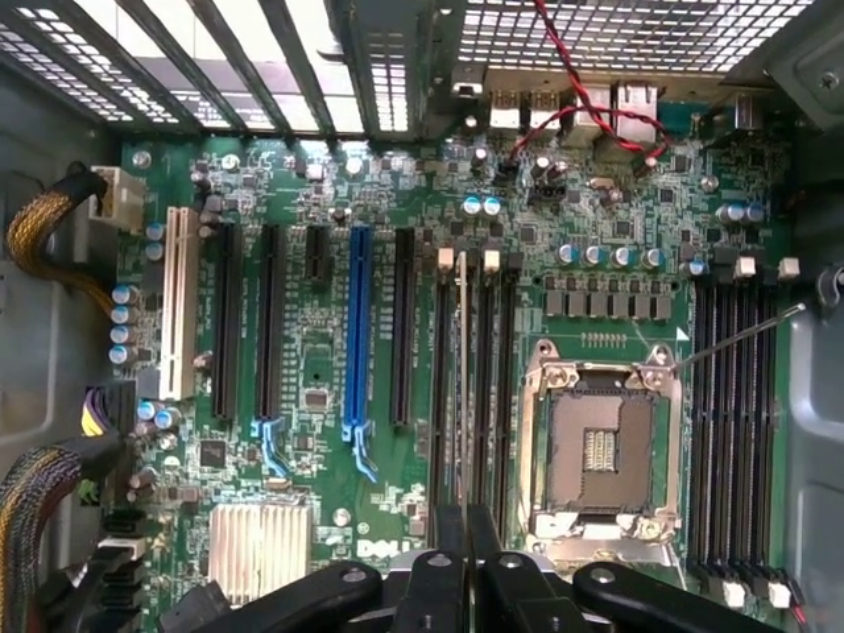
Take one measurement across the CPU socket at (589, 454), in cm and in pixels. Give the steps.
Actual size ~ 7.8 cm
Endpoints: (517, 452), (679, 457)
Apparent size = sqrt((679 - 517)**2 + (457 - 452)**2) = 162 px
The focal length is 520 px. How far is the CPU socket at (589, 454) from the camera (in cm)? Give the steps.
Distance = focal length * actual size / apparent size = 520 * 7.8 / 162 = 25.0 cm
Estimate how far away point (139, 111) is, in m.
0.221
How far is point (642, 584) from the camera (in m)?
0.088
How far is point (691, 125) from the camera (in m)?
0.245
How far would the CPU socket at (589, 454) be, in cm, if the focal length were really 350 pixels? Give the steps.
Distance = focal length * actual size / apparent size = 350 * 7.8 / 162 = 16.9 cm
